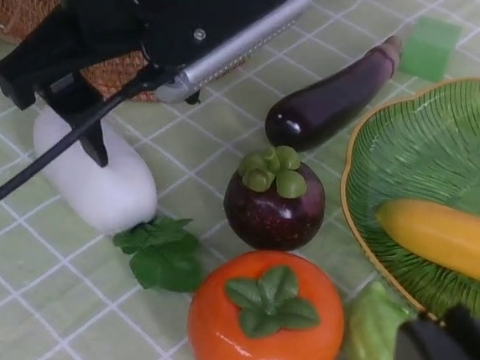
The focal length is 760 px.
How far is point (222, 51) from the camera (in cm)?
32.6
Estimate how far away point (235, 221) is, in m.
0.48
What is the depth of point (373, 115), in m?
0.54
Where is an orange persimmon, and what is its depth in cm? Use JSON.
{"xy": [267, 307], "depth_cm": 40.3}
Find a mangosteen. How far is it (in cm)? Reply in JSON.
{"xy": [274, 194], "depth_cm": 46.5}
